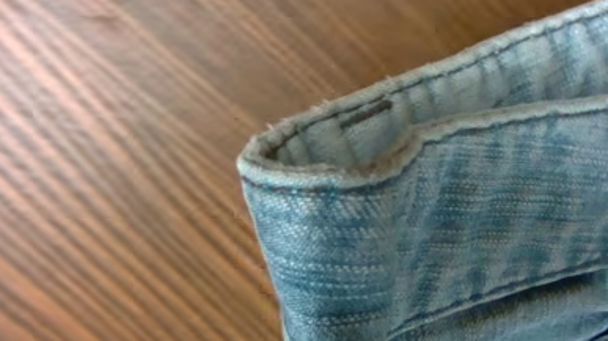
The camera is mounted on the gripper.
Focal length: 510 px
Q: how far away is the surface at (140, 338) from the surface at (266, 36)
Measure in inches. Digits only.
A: 4.5
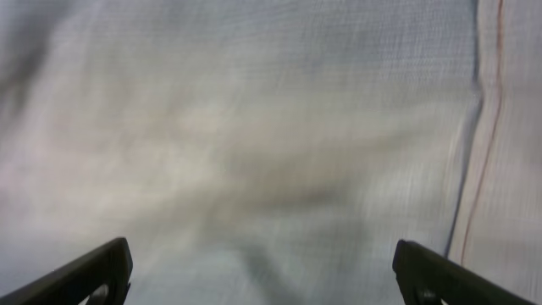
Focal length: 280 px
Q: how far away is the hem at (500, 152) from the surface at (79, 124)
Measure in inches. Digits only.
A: 7.7
